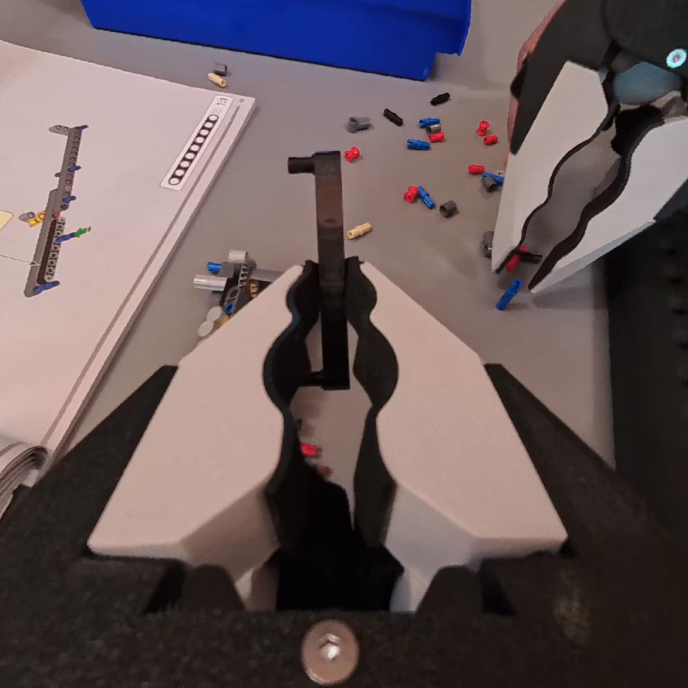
From the viewpoint of this photo, the point at 536,360 is 248 mm away.
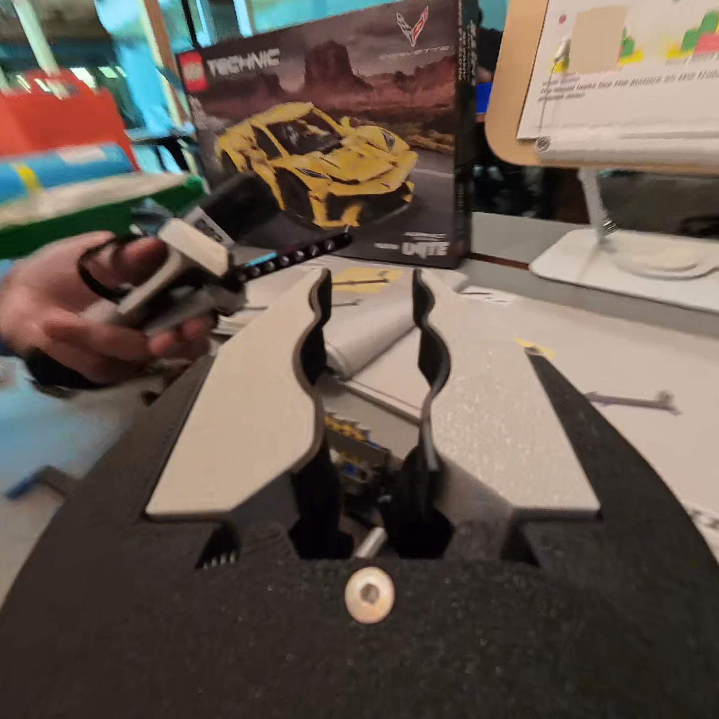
From the viewpoint of this photo, the point at 503,428 is 77 mm away.
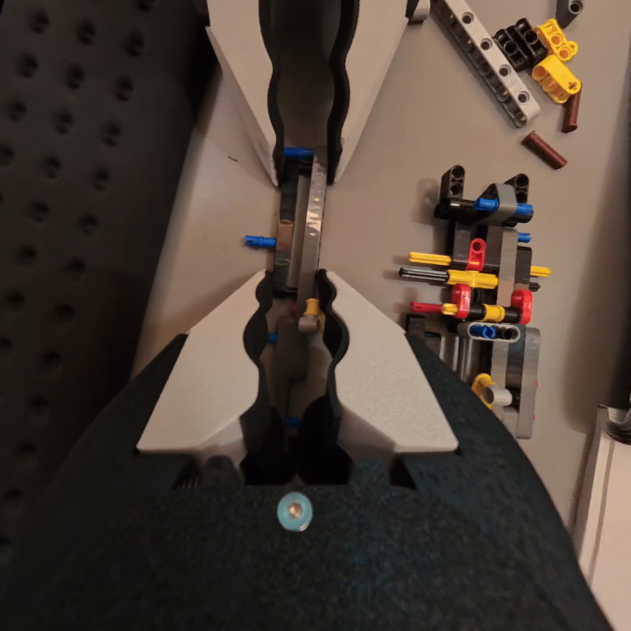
From the viewpoint of this photo, the point at 136,85 is 130 mm away.
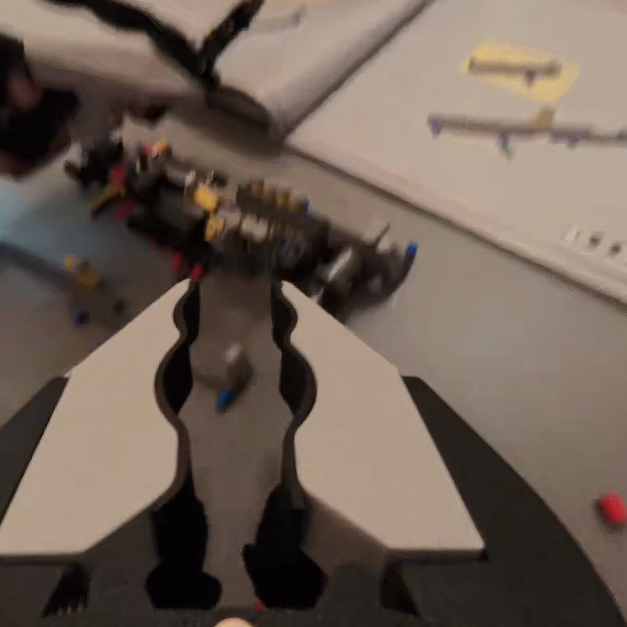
From the viewpoint of this photo, the point at 522,305 is 214 mm away.
